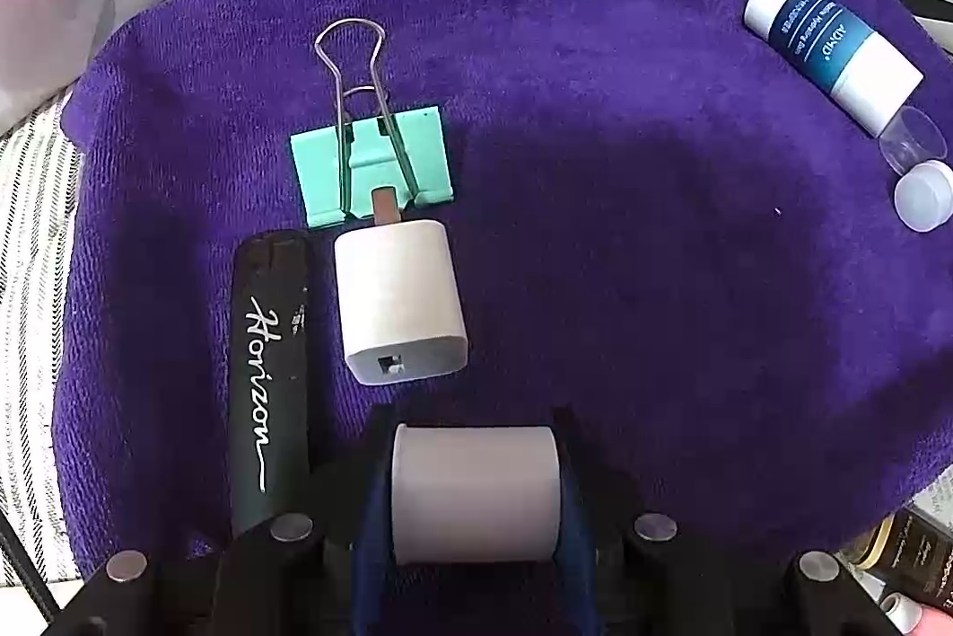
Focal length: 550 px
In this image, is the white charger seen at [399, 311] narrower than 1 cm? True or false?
False.
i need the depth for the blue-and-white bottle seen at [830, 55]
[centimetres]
Around 16.5 cm.
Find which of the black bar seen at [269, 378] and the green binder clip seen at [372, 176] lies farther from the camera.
The green binder clip.
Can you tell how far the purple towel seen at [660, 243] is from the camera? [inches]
Around 5.9 in.
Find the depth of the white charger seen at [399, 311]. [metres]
Around 0.112 m.
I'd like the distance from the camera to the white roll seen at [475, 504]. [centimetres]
Around 9.4 cm.
